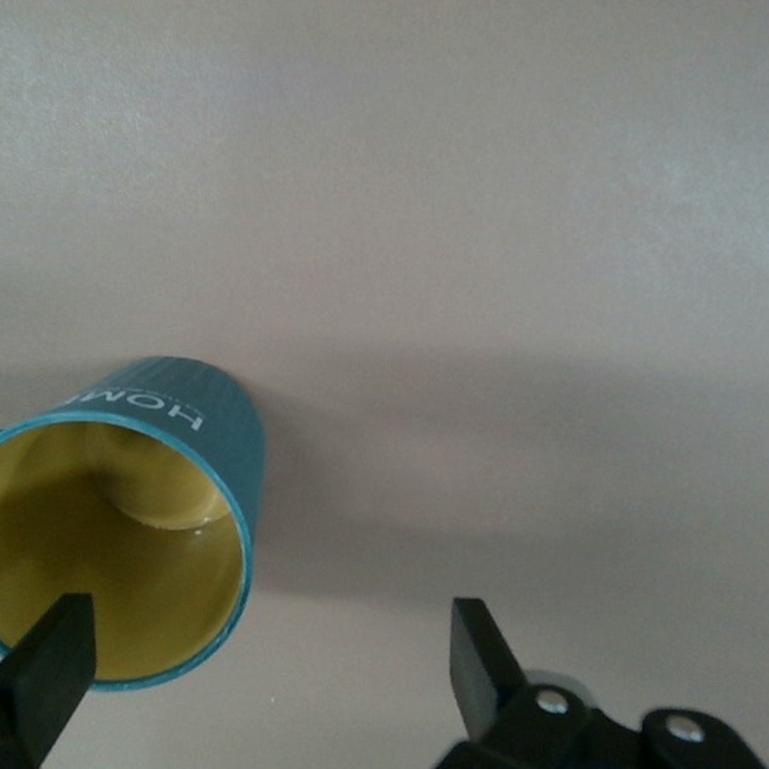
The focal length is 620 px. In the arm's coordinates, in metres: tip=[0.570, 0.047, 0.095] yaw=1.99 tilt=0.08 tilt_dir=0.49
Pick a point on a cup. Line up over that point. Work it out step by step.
Cup: pixel (117, 495)
Spot straight below the gripper: (289, 484)
Error right in the picture ≈ -0.072 m
Error up in the picture ≈ -0.004 m
Picture right, in the arm's axes = (cos(yaw), sin(yaw)) = (cos(1.99), sin(1.99)) = (-0.407, 0.913)
Picture up, in the arm's axes = (-sin(yaw), cos(yaw)) = (-0.913, -0.407)
Move = error right × picture right + error up × picture up = -0.072 × (-0.407, 0.913) + (-0.004) × (-0.913, -0.407) = (0.033, -0.064) m
Target = tip + move = (0.570, 0.047) + (0.033, -0.064) = (0.603, -0.017) m
Length of the move = √(0.033² + (-0.064)²) = 0.072 m
Lined up before the move (within 0.02 m)? 0.072 ≥ 0.02, so no
